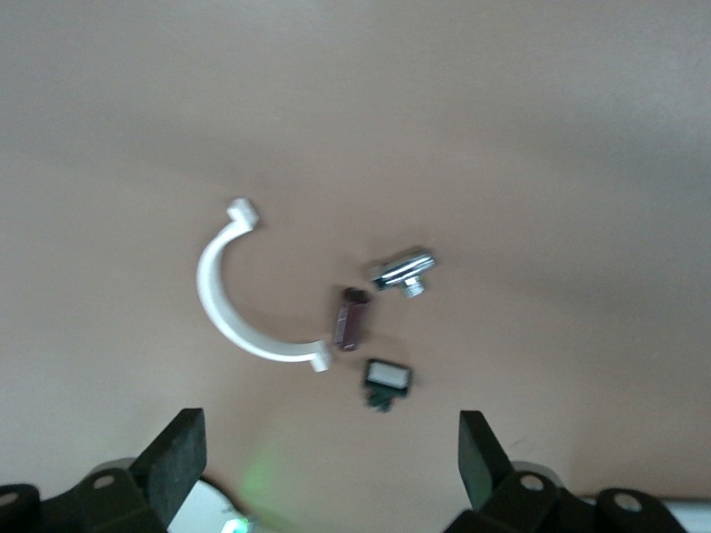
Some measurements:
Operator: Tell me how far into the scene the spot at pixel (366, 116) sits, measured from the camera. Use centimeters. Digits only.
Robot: 36.1
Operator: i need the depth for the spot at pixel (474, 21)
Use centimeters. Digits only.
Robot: 31.8
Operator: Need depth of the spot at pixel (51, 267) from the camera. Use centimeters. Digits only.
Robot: 48.9
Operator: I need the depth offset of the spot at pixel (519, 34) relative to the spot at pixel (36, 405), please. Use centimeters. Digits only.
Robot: -29.2
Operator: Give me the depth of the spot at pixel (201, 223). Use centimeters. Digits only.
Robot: 43.3
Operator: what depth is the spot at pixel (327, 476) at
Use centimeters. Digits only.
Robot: 57.9
